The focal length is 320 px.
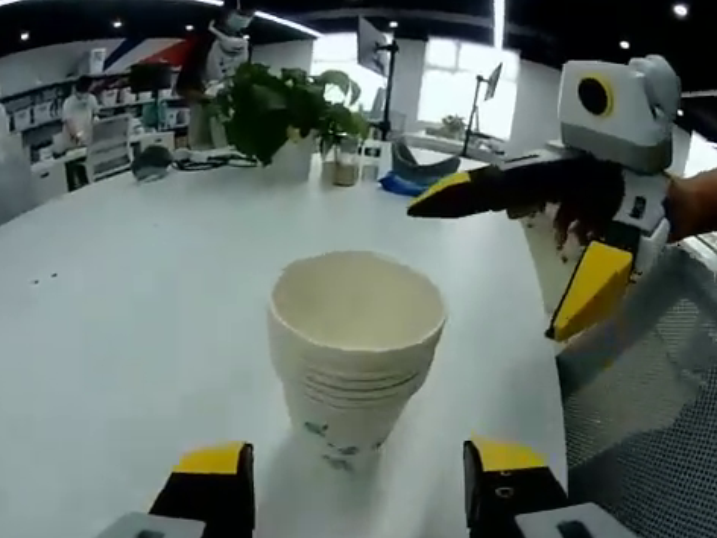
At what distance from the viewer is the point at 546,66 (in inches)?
149.53

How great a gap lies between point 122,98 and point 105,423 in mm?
5396

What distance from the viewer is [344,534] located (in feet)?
0.41

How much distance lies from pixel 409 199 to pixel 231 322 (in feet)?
1.71

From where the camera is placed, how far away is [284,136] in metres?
0.68

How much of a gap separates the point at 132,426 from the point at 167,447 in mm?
34

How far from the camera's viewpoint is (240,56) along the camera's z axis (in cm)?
133.5

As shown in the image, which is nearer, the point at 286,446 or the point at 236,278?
the point at 286,446

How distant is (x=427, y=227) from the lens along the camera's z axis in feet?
1.80

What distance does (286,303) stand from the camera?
13.5 centimetres

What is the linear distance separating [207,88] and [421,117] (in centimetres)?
439.4

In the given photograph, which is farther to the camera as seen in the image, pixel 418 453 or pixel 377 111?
pixel 377 111

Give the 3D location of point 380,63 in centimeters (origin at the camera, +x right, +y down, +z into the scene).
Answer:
(15.7, -148.1, 196.4)

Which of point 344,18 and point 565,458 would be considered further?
point 344,18

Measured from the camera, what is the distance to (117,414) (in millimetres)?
164

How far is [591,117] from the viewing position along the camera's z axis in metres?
0.14

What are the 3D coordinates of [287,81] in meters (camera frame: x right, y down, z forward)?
(-0.156, -0.425, 0.624)
